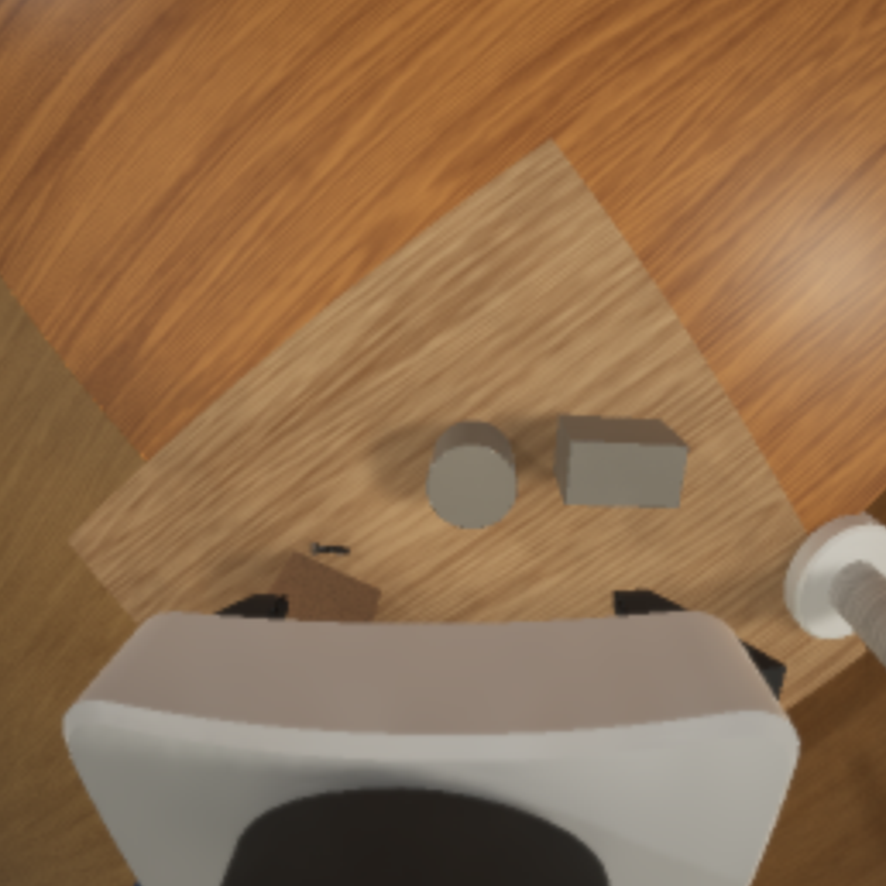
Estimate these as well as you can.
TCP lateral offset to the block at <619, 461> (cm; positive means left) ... -7.6
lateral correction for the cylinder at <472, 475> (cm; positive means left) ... -0.3
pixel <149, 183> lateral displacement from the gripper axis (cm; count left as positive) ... +19.1
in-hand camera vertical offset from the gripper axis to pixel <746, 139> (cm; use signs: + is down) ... -15.8
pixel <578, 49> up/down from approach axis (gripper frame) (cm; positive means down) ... -20.3
